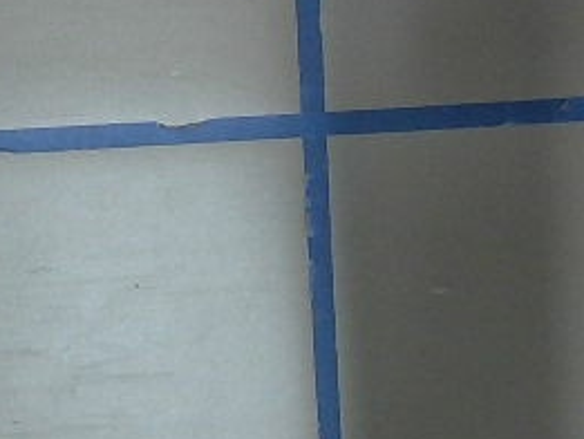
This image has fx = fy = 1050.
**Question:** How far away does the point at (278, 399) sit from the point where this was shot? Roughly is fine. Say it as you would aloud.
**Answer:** four hundred forty-nine millimetres

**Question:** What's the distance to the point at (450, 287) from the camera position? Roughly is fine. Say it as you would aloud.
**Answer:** four hundred thirty-five millimetres

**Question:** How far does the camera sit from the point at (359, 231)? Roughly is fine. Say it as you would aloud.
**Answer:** four hundred thirty-one millimetres

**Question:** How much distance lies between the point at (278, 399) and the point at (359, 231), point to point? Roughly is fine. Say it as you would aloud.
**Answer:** eighty-two millimetres

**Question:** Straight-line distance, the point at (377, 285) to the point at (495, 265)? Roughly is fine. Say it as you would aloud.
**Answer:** fifty millimetres

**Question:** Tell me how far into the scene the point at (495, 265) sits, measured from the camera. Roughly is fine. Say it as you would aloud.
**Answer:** four hundred thirty-two millimetres

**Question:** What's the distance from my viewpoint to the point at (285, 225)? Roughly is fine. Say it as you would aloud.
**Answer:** four hundred thirty-one millimetres

